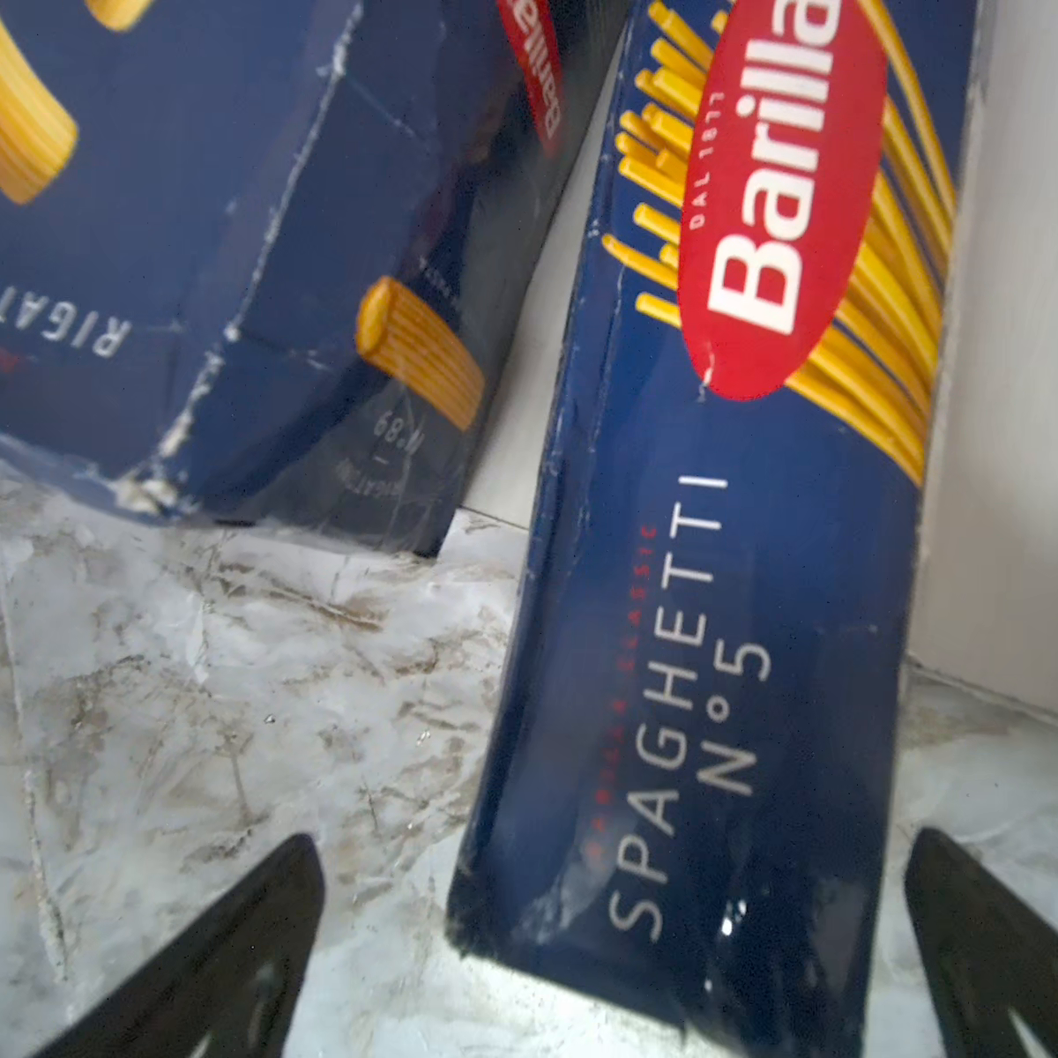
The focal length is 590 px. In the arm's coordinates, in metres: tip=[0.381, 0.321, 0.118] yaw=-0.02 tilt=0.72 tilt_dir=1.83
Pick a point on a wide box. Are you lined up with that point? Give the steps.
Wide box: pixel (160, 236)
Going straight down, the gripper lands at: (618, 863)
Error right in the picture ~ -0.065 m
Error up in the picture ~ 0.089 m
Picture right, in the arm's axes = (cos(yaw), sin(yaw)) = (cos(-0.02), sin(-0.02)) = (1.000, -0.020)
Picture up, in the arm's axes = (-sin(yaw), cos(yaw)) = (0.020, 1.000)
Move = error right * picture right + error up * picture up = -0.065 * (1.000, -0.020) + 0.089 * (0.020, 1.000) = (-0.063, 0.090) m
New position = tip + move = (0.381, 0.321) + (-0.063, 0.090) = (0.318, 0.411) m
Length of the move = sqrt((-0.063)**2 + 0.090**2) = 0.110 m
Lined up (within 0.02 m)? 0.110 >= 0.02, so no
